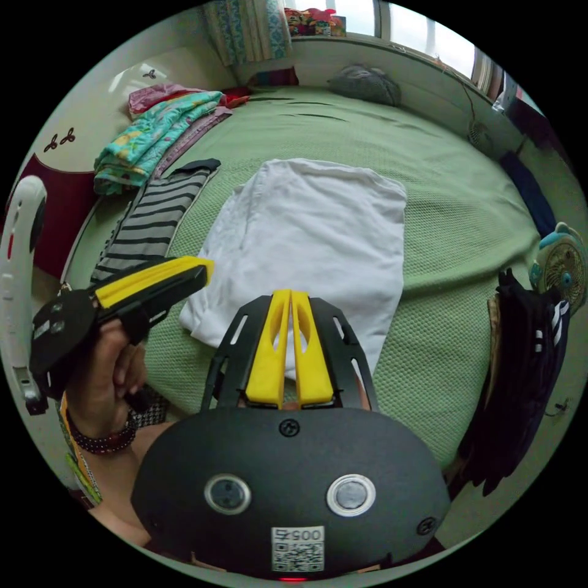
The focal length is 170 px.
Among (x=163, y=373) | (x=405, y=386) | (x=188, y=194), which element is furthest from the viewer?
(x=188, y=194)

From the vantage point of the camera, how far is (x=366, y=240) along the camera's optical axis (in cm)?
25.7

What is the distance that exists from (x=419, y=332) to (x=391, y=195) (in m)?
0.261

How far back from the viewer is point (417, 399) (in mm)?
207

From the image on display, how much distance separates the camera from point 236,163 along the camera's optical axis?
34.9 centimetres

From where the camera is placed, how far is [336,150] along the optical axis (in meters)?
0.340

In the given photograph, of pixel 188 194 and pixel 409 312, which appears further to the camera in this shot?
pixel 188 194

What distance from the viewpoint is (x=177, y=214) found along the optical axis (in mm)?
287

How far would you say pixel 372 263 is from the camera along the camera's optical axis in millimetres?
246

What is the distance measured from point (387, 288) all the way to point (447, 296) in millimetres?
141

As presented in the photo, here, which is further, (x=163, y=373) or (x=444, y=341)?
(x=163, y=373)

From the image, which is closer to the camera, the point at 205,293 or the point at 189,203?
the point at 205,293

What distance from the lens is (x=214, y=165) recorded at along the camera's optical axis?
33.1 centimetres

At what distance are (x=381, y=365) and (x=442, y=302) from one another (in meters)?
0.160

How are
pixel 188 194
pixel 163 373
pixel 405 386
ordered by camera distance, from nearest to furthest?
1. pixel 405 386
2. pixel 163 373
3. pixel 188 194

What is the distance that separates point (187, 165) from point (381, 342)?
24.26 inches

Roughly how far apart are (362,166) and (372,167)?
25mm

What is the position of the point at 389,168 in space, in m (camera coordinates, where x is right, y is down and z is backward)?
(0.236, -0.327, -0.317)

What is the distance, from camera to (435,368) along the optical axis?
217 mm

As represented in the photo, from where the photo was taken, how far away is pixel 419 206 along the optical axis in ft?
0.927

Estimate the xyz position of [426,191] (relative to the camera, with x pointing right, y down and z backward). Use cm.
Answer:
(31.7, -25.9, -29.3)

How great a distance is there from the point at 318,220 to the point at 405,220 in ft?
0.599

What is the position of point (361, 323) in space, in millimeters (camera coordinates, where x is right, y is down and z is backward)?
(93, 35, -233)
